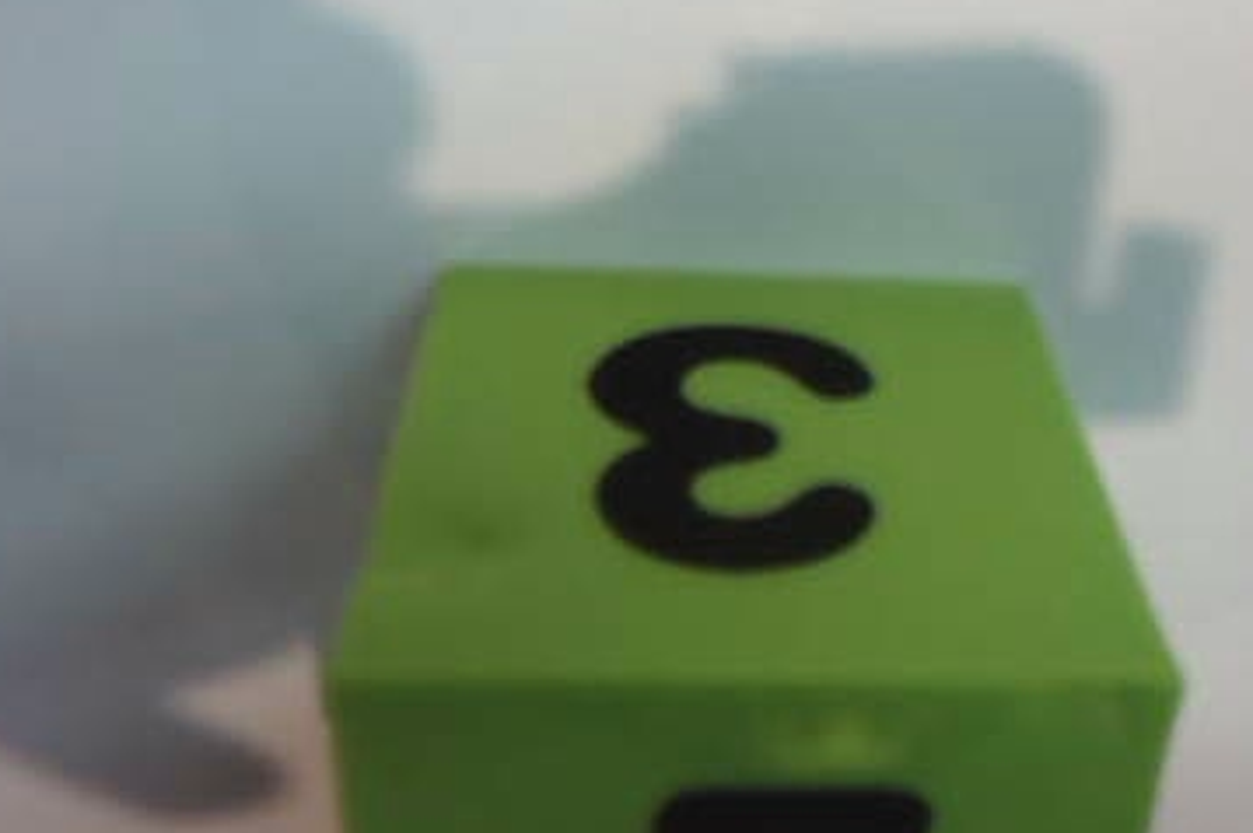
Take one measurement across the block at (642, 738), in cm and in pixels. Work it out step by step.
Real size ≈ 4.8 cm
Opposite edges: (334, 738), (1163, 738)
Size in pixels = 1163 - 334 = 829 px
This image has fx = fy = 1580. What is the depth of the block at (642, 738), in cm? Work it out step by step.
Depth = focal length * real size / size in pixels = 1580 * 4.8 / 829 = 9.1 cm
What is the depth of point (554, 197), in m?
0.131
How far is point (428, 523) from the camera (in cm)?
10.2
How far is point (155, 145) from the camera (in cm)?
12.6
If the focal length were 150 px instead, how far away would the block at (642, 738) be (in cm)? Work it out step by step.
Depth = focal length * real size / size in pixels = 150 * 4.8 / 829 = 0.9 cm
